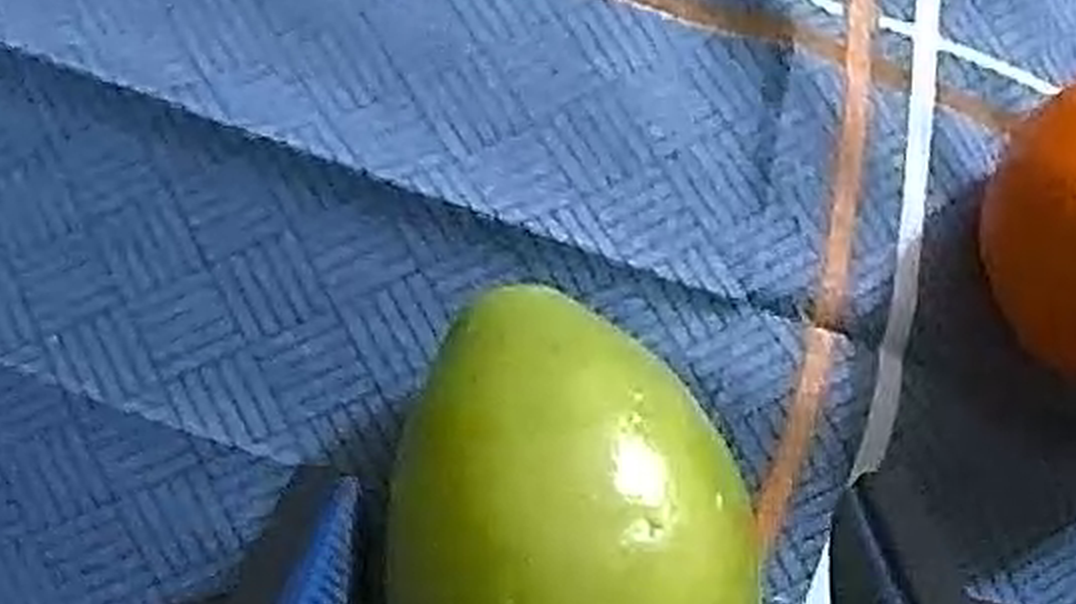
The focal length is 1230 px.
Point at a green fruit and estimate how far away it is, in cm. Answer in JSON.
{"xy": [569, 577], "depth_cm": 10.3}
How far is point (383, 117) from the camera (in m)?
0.147
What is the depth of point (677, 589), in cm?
10.6
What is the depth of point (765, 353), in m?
0.146
